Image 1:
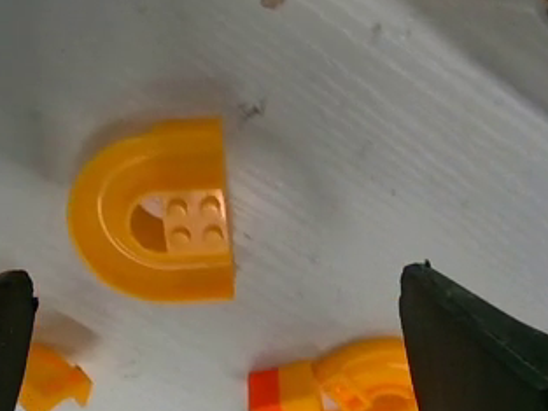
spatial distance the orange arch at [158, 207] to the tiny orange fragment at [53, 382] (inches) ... 2.3
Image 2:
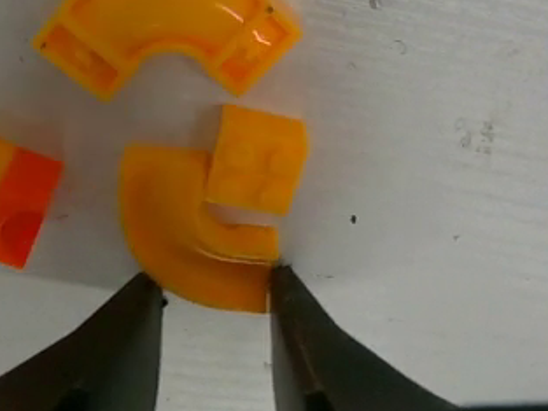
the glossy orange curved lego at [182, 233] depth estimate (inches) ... 5.5
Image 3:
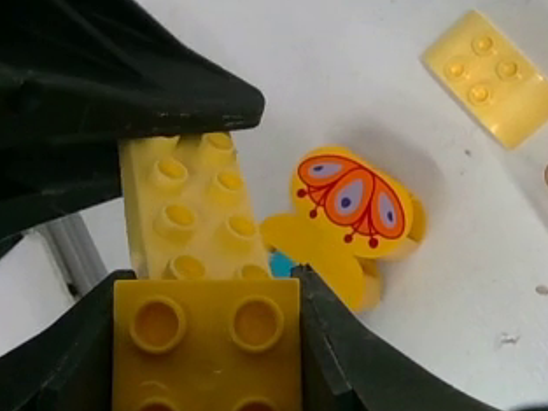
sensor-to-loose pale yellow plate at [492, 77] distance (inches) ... 12.1
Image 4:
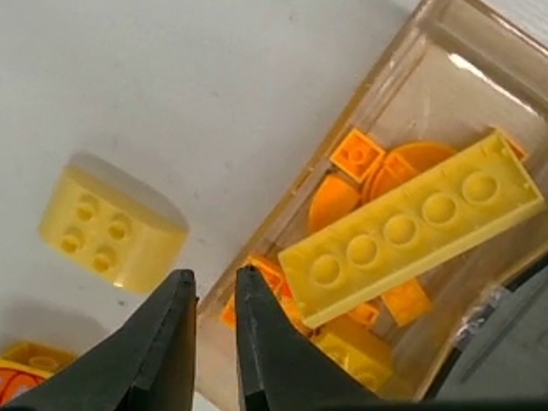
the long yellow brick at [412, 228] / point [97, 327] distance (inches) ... 6.1
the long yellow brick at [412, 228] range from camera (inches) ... 10.1
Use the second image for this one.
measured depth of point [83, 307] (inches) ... 6.0
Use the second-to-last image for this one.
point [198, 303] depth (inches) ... 4.8
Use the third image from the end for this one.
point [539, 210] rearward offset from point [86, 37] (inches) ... 1.3
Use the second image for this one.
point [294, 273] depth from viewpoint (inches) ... 5.7
